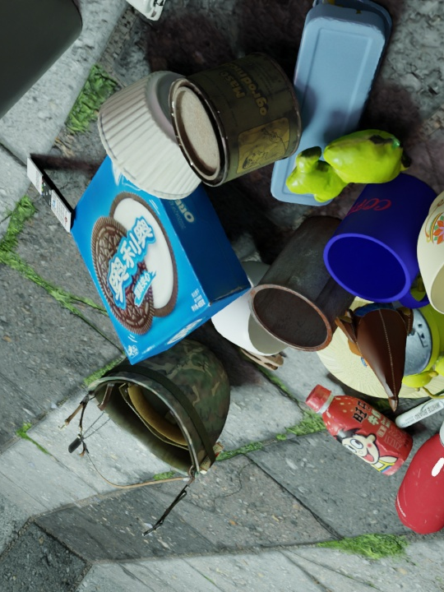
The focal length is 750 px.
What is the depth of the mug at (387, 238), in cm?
66.5
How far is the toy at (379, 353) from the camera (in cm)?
69.2
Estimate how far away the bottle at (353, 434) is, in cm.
93.9
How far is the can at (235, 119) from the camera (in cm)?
61.4
